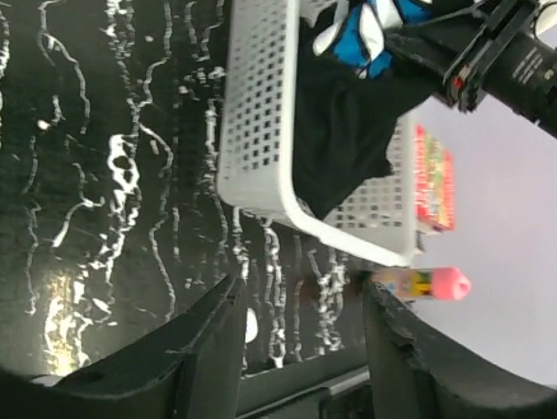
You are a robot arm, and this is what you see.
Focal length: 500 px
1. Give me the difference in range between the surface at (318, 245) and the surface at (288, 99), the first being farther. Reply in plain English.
21 cm farther.
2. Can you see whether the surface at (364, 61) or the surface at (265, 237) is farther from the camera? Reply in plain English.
The surface at (265, 237) is the farther one.
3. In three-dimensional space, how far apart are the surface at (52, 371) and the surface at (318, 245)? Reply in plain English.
Somewhere around 34 cm.
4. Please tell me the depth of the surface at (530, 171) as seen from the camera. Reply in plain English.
It's 81 cm away.
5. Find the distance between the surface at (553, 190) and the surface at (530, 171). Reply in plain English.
About 5 cm apart.
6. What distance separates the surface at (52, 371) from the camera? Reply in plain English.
The surface at (52, 371) sits about 32 cm away.
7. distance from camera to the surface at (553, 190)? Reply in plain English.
It's about 78 cm away.
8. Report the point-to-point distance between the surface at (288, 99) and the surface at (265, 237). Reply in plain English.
I get 17 cm.
